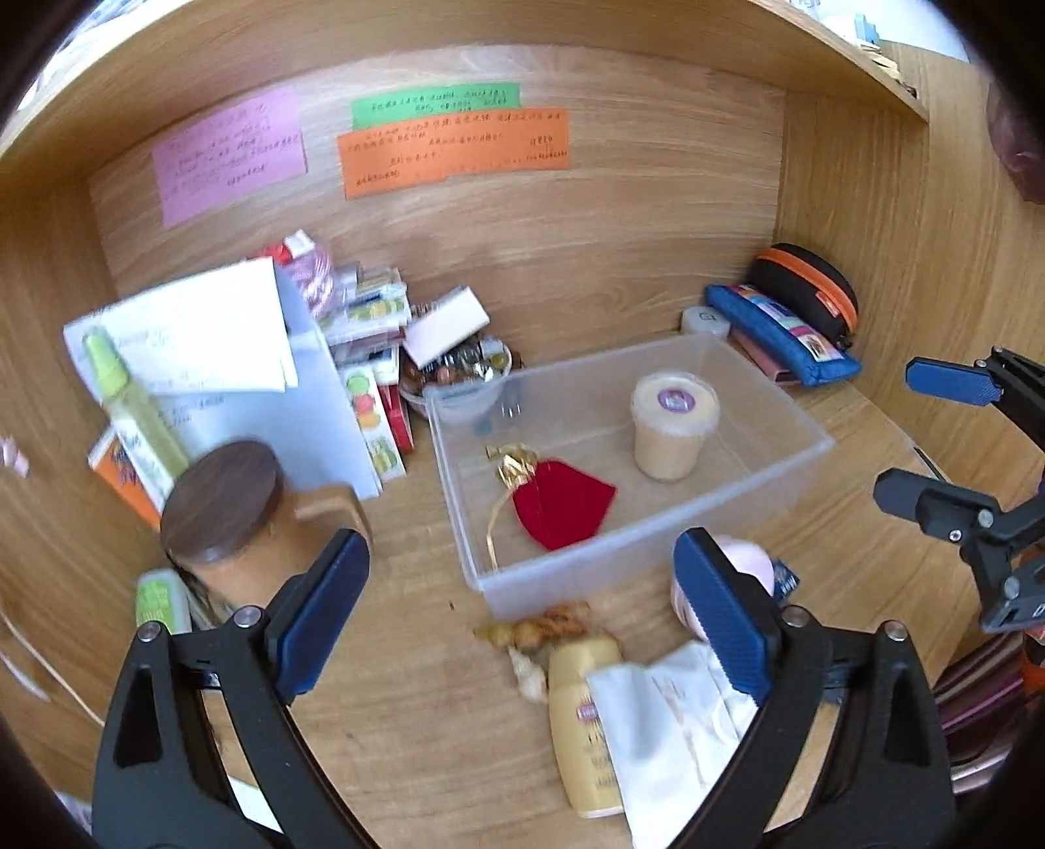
Prompt: From the white file holder at x=275, y=405, how far is the brown lidded mug at x=229, y=516 in cm?
Response: 10.8

Prompt: From the yellow bottle at x=585, y=719, how far is the white cloth at x=673, y=732 in cm?
Response: 4.6

Prompt: From the red velvet pouch at x=565, y=503, how far is the lidded cream tub at x=673, y=425 in cm?
Response: 9.4

Prompt: Need the lidded cream tub's length. (in cm)
Response: 8.6

Prompt: Estimate the camera's range to the brown lidded mug. (in cm)
Response: 15.9

